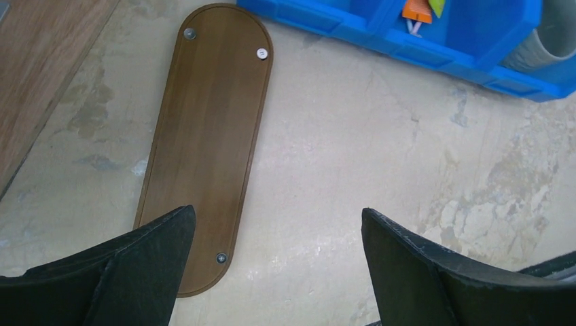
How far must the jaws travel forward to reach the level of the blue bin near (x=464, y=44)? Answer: 11.4in.
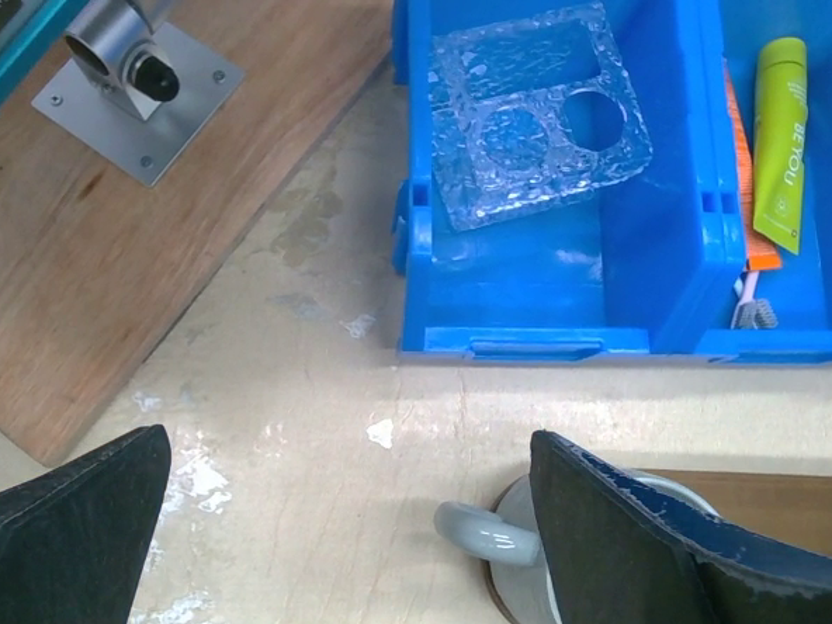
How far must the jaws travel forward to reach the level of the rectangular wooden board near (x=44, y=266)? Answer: 8.0in.
